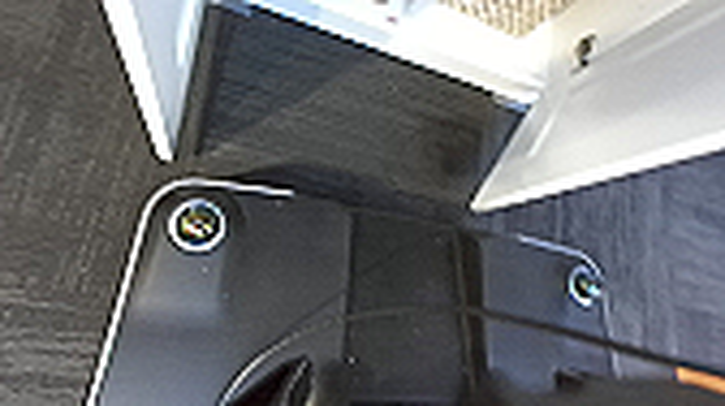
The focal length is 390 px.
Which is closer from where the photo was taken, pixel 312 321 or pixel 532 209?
pixel 312 321

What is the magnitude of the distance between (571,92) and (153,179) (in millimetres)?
829

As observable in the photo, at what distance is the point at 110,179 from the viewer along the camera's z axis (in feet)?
2.07

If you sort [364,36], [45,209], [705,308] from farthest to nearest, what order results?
[705,308] → [364,36] → [45,209]

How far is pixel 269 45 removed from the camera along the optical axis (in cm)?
77.2

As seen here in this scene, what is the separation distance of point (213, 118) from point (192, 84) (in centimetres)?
7.3

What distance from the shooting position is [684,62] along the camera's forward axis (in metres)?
0.56

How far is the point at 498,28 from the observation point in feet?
2.94

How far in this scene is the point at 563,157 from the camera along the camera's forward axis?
2.144 ft

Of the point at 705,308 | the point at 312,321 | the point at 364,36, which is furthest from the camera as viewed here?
the point at 705,308

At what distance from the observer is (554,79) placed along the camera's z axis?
91.0 cm

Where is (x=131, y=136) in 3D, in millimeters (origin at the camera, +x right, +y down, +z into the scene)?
(-381, -132, 653)

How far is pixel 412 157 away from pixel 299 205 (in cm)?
44.0

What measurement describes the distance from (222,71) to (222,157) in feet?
0.56

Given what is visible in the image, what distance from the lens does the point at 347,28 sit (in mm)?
808

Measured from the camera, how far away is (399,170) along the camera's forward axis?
83.2 cm

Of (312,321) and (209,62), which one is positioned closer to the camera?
(312,321)

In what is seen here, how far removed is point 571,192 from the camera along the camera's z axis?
99.5 centimetres

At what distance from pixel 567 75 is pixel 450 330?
0.69 metres

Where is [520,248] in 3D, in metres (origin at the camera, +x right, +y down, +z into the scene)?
(0.241, 0.050, 0.573)

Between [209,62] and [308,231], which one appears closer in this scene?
[308,231]

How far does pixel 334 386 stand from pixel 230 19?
69.3 cm

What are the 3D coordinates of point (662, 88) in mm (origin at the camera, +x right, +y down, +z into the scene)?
(444, -183, 561)
